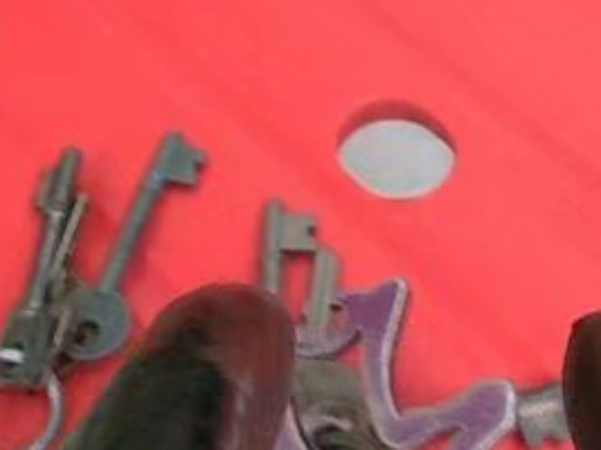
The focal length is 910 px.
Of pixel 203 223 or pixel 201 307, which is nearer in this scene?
pixel 201 307

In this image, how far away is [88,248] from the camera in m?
0.222

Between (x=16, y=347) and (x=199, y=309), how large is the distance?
0.438 feet

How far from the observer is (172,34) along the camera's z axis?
25.1 centimetres

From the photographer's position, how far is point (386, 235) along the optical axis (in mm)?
213

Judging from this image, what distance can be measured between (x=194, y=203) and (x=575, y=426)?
14.2 cm

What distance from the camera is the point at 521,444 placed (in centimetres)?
18.3

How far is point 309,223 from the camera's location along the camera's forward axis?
0.215 meters

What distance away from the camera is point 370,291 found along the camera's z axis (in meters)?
0.205

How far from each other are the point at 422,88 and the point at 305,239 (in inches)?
2.04

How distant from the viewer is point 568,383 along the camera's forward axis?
10.1cm

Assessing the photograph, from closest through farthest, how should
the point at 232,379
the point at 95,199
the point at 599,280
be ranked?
the point at 232,379 → the point at 599,280 → the point at 95,199

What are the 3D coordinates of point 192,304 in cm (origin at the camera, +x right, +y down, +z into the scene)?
(-1.1, 0.8, 8.9)

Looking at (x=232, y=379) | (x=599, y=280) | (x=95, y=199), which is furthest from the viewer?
(x=95, y=199)

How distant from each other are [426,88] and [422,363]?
2.93 inches

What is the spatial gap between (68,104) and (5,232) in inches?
1.56

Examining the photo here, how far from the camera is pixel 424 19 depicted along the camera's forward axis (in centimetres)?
24.1

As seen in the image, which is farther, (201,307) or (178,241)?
(178,241)

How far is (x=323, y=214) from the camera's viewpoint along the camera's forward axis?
218 mm

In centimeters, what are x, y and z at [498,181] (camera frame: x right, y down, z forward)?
(4.8, -1.1, 21.5)

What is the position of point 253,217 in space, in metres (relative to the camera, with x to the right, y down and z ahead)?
(-0.011, -0.002, 0.220)

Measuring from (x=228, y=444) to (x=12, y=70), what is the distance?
20.8 centimetres

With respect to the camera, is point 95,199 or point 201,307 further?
point 95,199
